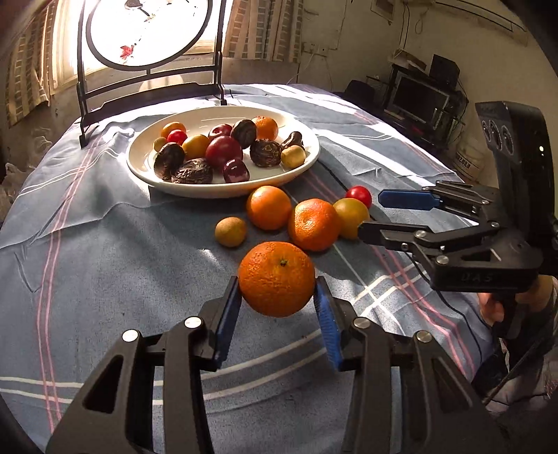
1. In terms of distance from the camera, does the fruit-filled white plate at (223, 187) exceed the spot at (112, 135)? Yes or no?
No
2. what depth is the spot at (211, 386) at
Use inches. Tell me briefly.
Looking through the camera, the spot at (211, 386) is about 3.9 in away.
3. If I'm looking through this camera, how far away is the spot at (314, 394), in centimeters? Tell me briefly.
The estimated depth of the spot at (314, 394) from the camera is 10.0 cm.
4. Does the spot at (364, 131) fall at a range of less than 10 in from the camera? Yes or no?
No
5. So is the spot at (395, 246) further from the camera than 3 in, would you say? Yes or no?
Yes
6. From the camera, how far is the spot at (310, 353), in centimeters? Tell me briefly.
The spot at (310, 353) sits 12.2 cm from the camera.
